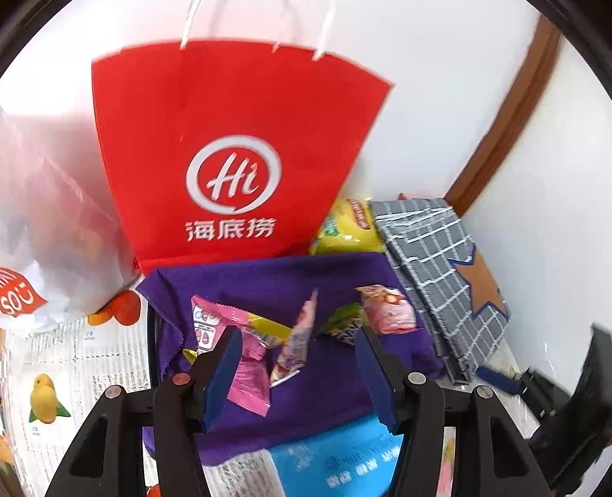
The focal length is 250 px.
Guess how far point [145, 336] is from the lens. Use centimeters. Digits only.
22.5
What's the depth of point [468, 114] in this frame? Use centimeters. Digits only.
36.7
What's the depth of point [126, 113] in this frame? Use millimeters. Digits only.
115
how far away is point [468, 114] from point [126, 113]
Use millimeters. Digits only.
555
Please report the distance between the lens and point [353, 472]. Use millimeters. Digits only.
140
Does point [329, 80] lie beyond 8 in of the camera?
Nope.
